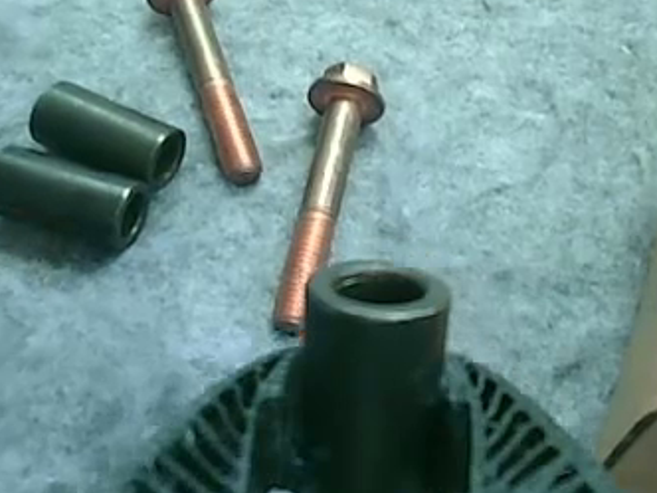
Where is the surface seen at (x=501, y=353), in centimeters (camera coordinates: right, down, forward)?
(4.0, 2.5, 20.6)

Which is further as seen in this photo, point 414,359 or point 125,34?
point 125,34

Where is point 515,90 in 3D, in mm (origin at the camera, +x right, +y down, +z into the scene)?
(54, -45, 251)

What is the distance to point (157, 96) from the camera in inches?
9.76

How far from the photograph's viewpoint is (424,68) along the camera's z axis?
10.03 inches

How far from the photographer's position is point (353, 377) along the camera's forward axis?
11.4cm

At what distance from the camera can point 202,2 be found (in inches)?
10.03

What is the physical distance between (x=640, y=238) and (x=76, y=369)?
0.458ft

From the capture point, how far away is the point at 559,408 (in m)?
0.20

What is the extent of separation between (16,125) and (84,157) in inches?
1.15

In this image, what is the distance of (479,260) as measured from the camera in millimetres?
220

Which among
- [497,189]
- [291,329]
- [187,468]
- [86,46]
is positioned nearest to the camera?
[187,468]

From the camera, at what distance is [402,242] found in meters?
0.22

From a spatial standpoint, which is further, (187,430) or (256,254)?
(256,254)

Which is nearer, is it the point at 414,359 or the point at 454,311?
the point at 414,359

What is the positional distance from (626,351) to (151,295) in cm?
11.2

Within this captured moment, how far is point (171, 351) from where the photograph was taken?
20.7cm

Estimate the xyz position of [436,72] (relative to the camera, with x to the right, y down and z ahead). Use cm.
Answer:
(3.1, -5.0, 25.4)

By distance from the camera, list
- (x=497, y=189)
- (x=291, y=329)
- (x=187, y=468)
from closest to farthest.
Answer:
(x=187, y=468) → (x=291, y=329) → (x=497, y=189)

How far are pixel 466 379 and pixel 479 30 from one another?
0.549 feet

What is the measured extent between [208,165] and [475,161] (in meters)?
0.07

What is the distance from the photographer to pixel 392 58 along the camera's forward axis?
0.843ft

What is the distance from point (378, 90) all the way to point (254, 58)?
1.68 inches
